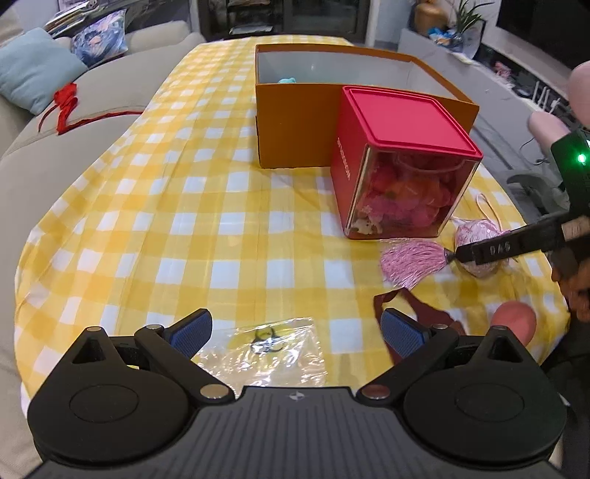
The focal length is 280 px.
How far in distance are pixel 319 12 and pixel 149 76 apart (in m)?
2.335

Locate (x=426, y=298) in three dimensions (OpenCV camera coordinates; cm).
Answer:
(12.2, 4.9, 23.5)

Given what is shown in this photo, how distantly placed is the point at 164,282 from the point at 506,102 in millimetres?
1842

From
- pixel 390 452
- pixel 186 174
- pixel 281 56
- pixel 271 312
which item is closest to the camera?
pixel 390 452

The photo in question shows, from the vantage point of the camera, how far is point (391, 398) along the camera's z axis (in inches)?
2.15

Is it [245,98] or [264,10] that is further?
[264,10]

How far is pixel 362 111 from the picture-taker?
214 mm

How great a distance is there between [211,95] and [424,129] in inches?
16.71

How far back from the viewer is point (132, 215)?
0.920ft

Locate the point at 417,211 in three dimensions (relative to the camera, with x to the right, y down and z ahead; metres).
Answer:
(0.117, -0.033, 0.247)

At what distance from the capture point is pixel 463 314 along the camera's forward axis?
0.224m

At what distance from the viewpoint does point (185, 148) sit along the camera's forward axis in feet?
1.174

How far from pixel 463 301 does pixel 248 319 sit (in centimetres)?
20.5

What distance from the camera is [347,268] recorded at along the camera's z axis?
0.831ft

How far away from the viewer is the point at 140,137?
1.250 ft

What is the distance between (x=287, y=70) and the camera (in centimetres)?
40.0

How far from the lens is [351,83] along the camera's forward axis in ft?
1.406

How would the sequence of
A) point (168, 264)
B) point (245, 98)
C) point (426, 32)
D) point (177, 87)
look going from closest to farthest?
1. point (168, 264)
2. point (245, 98)
3. point (177, 87)
4. point (426, 32)

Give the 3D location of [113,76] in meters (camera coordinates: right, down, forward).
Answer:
(-0.603, -0.559, 0.627)

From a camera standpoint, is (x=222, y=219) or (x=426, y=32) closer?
(x=222, y=219)

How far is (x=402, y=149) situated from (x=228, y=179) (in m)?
0.208

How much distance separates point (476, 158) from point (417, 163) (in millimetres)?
57

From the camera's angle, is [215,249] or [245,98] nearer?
[215,249]
